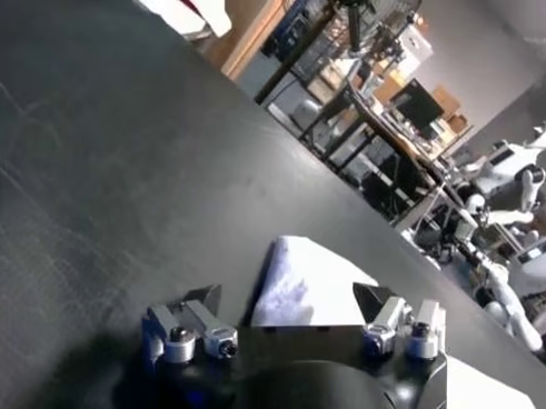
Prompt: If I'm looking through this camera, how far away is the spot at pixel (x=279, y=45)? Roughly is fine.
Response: 611 centimeters

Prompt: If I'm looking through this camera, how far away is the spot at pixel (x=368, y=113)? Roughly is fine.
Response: 228 centimeters

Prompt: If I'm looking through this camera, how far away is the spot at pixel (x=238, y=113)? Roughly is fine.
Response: 47 centimeters

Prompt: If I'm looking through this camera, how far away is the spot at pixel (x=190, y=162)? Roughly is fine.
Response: 31 centimeters

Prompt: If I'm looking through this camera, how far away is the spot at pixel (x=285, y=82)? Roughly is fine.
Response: 509 centimeters

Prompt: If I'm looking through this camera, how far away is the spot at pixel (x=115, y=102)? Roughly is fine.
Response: 29 centimeters

